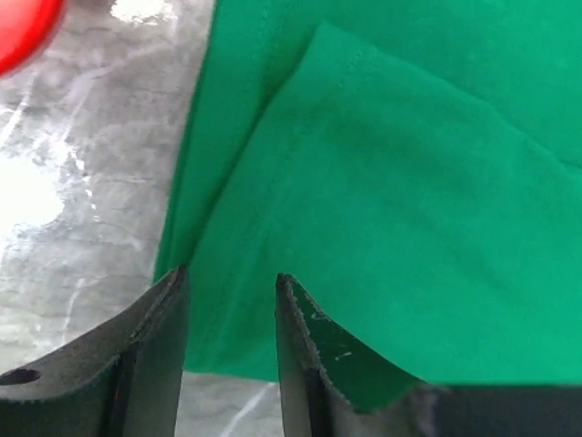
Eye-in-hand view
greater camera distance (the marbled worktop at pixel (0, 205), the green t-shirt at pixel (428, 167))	The green t-shirt
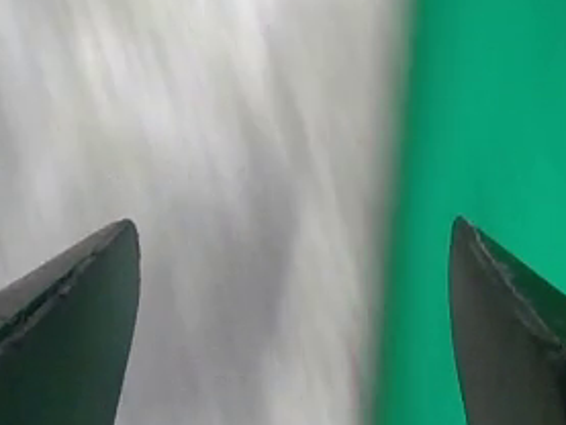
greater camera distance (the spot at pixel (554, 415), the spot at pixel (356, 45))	The spot at pixel (356, 45)
